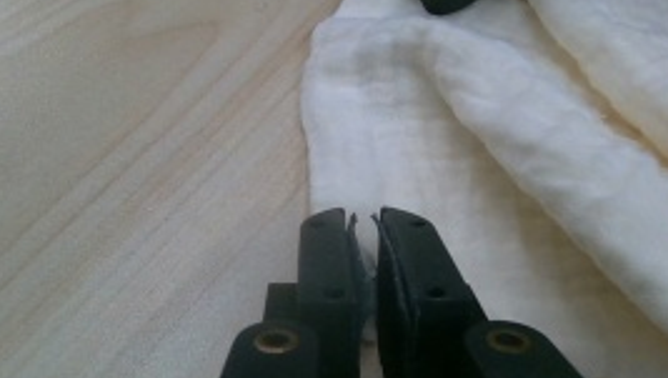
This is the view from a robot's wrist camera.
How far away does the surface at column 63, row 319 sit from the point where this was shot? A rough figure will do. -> It's roughly 4 inches from the lens.
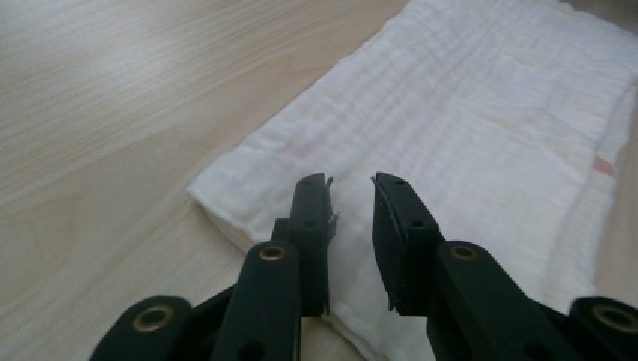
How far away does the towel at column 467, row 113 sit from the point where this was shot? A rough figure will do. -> It's roughly 7 inches from the lens.
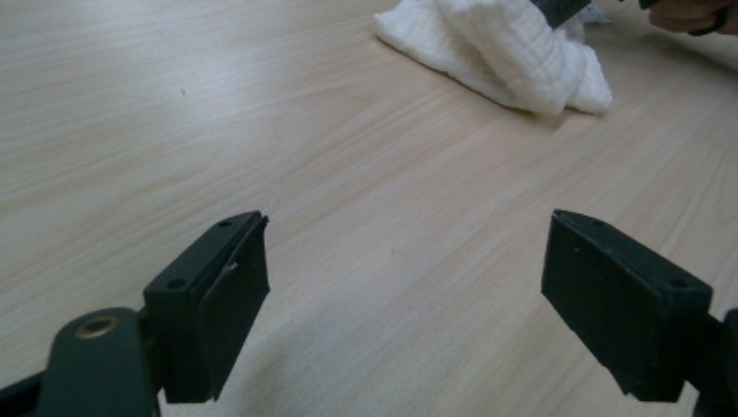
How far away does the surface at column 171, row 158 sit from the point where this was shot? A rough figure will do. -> It's roughly 7 inches from the lens.
